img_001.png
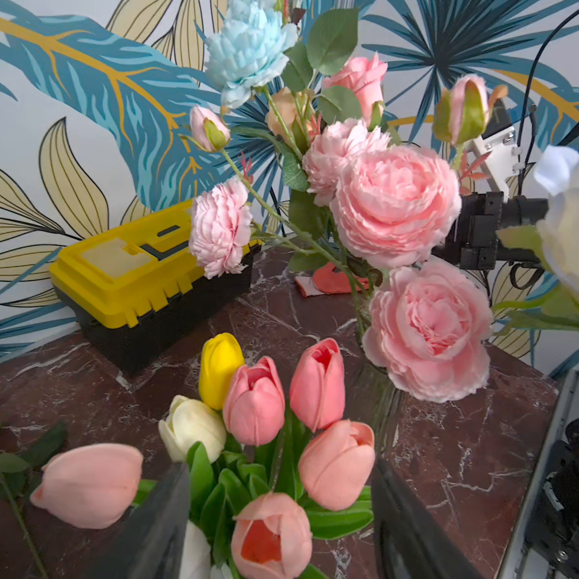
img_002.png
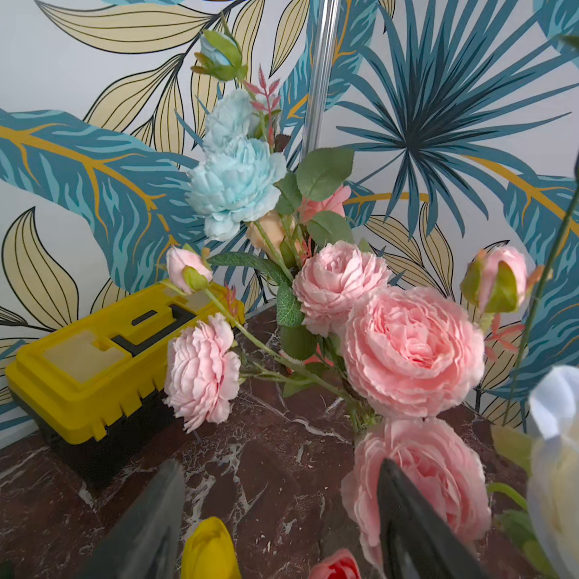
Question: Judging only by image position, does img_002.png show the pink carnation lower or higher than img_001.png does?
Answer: lower

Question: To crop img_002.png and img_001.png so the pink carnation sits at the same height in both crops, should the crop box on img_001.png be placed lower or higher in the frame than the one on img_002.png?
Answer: higher

